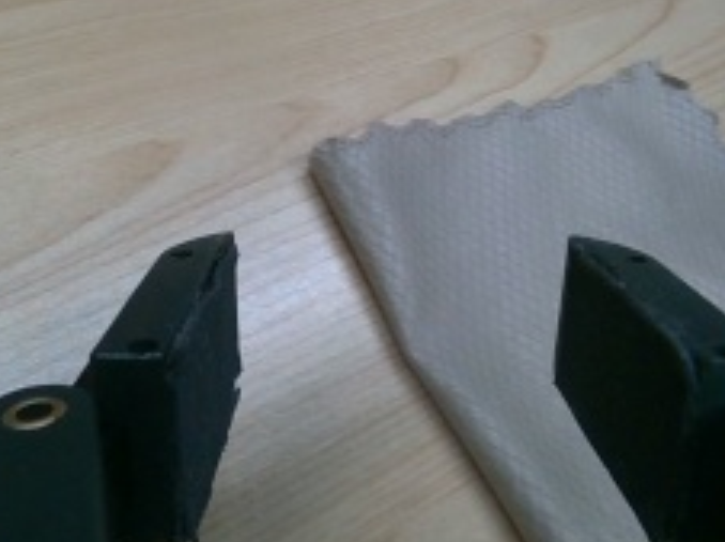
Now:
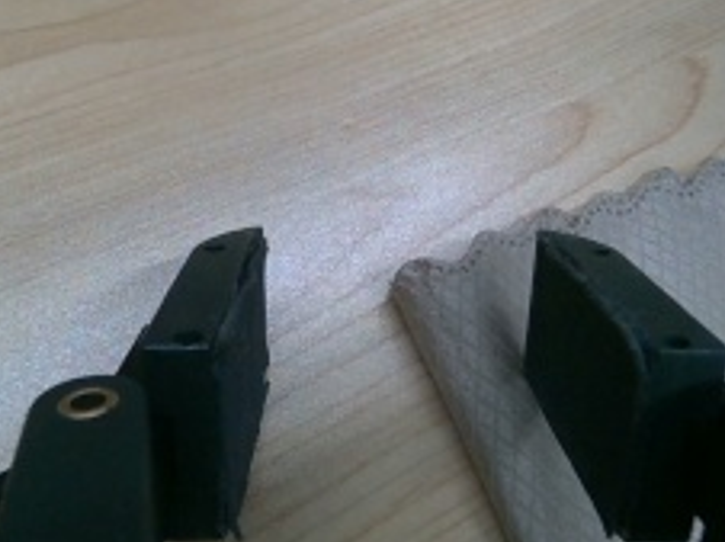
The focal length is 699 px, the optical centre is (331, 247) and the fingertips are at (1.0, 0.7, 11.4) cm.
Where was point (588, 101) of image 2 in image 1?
[457, 57]
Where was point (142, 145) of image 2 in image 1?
[125, 65]
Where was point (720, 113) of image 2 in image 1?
[555, 71]
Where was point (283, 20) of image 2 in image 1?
out of view
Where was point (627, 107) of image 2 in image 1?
[486, 63]
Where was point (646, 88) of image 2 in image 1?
[501, 51]
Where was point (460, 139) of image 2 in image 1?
[362, 76]
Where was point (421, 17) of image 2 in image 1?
out of view
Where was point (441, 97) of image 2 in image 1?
[348, 48]
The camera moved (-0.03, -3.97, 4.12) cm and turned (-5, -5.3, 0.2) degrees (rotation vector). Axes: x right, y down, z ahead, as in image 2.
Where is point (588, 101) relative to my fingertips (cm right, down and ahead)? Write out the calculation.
Match in image 1: (457, 57)
Lens distortion: small
Without the rotation = (457, 57) rotated by (5, 5.3, -0.2) degrees = (529, -16)
Parallax in y = -16 - 101 = -117 px
Pixels from centre = -16 - 247 = -263 px
Depth = (focal length · move down - pixels from centre · move ahead) / parallax = (699 · (-3.97) - (-263) · 4.12) / (-117) = (-2775.03 - (-1083.56)) / (-117) = -1691.47 / (-117) = 14.5 cm
Right of the camera = (x - centre x) · depth / focal length = (588 - 331) · 14.5 / 699 = 5.3 cm
Down from the camera = (y - centre y) · depth / focal length = (101 - 247) · 14.5 / 699 = -3.0 cm
From the fingertips = (right, down, depth) - fingertips = (5.3, -3.0, 14.5) - (1.0, 0.7, 11.4) = (4.3, -3.7, 3.1) cm
Would the fingertips close on that exact spot? no
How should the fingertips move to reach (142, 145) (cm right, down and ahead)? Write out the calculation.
Match in image 1: (125, 65)
Lens distortion: small
Without the rotation = (125, 65) rotated by (5, 5.3, -0.2) degrees = (188, 4)
Parallax in y = 4 - 145 = -141 px
Pixels from centre = 4 - 247 = -243 px
Depth = (focal length · move down - pixels from centre · move ahead) / parallax = (699 · (-3.97) - (-243) · 4.12) / (-141) = (-2775.03 - (-1001.16)) / (-141) = -1773.87 / (-141) = 12.6 cm
Right of the camera = (x - centre x) · depth / focal length = (142 - 331) · 12.6 / 699 = -3.4 cm
Down from the camera = (y - centre y) · depth / focal length = (145 - 247) · 12.6 / 699 = -1.8 cm
From the fingertips = (right, down, depth) - fingertips = (-3.4, -1.8, 12.6) - (1.0, 0.7, 11.4) = (-4.4, -2.5, 1.2) cm
Would the fingertips close on that exact spot? no
